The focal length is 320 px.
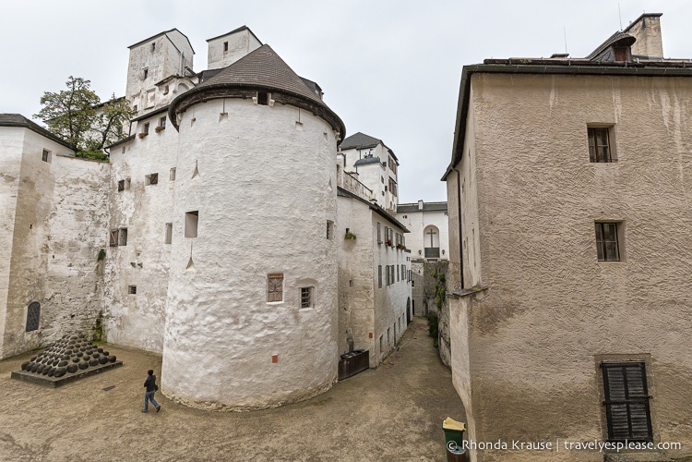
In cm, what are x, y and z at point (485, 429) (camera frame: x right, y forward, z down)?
(285, 662, 404)

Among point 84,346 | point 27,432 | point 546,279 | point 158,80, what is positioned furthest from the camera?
point 158,80

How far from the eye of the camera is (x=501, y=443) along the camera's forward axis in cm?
655

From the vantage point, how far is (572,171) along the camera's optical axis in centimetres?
741

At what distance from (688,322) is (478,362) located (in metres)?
4.64

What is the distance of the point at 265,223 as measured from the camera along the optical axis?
11.6m

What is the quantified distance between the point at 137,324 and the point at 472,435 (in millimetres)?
18237

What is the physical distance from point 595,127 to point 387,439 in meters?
9.75

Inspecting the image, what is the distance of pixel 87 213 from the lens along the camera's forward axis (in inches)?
779

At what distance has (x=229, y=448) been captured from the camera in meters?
8.71

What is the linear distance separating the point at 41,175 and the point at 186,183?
1260 cm

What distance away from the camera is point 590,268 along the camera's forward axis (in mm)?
7117

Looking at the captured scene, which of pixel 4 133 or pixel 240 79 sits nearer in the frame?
pixel 240 79

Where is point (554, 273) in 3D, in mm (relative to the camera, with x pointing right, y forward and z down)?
(4548, 7094, 918)

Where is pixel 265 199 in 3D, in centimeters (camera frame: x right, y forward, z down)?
(-290, 1166, -114)

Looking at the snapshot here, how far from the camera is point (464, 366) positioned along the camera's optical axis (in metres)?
7.23

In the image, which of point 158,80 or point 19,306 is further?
point 158,80

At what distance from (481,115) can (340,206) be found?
9.90 meters

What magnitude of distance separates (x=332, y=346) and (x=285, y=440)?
4.23 meters

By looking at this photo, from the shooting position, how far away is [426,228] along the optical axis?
1813 inches

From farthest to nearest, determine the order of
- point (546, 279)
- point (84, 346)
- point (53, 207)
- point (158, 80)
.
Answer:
1. point (158, 80)
2. point (53, 207)
3. point (84, 346)
4. point (546, 279)

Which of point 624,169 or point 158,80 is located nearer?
point 624,169

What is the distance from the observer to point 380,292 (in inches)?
688
